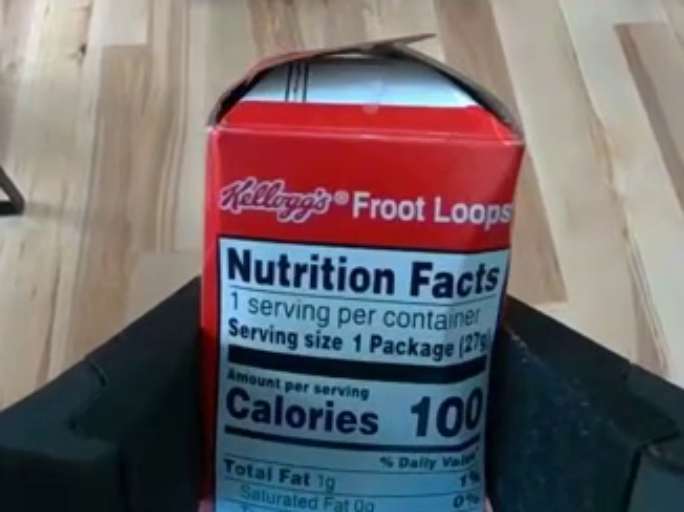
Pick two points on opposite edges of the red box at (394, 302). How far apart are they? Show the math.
Actual span ≈ 3.6 cm
Edge pixels: (204, 296), (500, 306)
Apparent span = √((500 − 204)² + (306 − 296)²) = 296 px
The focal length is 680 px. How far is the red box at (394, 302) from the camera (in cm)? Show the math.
Distance = focal length × actual span / apparent span = 680 × 3.6 / 296 = 8.3 cm
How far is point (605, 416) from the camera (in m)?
0.063
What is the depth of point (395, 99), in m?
0.084
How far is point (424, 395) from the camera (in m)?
0.082
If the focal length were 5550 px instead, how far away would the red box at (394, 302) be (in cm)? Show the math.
Distance = focal length × actual span / apparent span = 5550 × 3.6 / 296 = 67.5 cm
